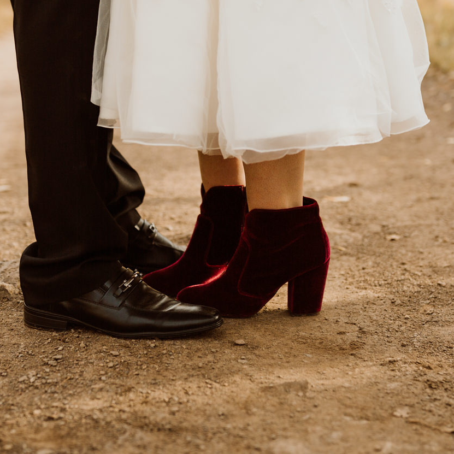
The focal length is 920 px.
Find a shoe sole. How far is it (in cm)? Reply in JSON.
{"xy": [68, 322], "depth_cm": 136.7}
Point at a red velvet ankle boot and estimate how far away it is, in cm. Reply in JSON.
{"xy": [271, 265], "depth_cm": 135.6}
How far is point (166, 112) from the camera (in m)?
1.249
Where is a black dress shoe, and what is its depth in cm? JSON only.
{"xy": [125, 311], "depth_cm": 133.8}
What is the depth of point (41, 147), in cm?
131.3
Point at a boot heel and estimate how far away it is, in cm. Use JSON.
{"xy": [307, 292], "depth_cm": 140.0}
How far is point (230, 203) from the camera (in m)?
1.485
